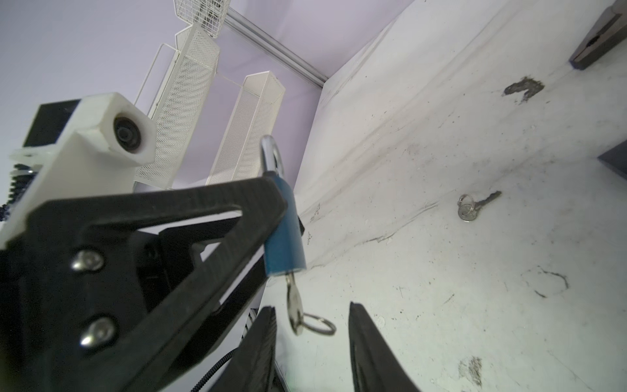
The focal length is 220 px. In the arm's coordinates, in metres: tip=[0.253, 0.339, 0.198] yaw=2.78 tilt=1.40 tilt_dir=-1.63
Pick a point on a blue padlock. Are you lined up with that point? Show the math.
Blue padlock: pixel (284, 244)
Spot straight below the gripper: (307, 315)
Gap right in the image ≈ 0.023 m, ignoring height (the point only appears left of the landing spot because of the viewpoint)
Gap up in the image ≈ 0.014 m
Image right, in the arm's axes = (cos(yaw), sin(yaw)) = (cos(2.78), sin(2.78)) = (-0.935, 0.354)
Image up, in the arm's axes = (-sin(yaw), cos(yaw)) = (-0.354, -0.935)
Move = gap right · image right + gap up · image up = 0.023 · (-0.935, 0.354) + 0.014 · (-0.354, -0.935) = (-0.026, -0.005) m
New position = tip + move = (0.253, 0.339) + (-0.026, -0.005) = (0.227, 0.334) m
Length of the move = √((-0.026)² + (-0.005)²) = 0.026 m
Lined up (within 0.02 m)? 0.026 ≥ 0.02, so no
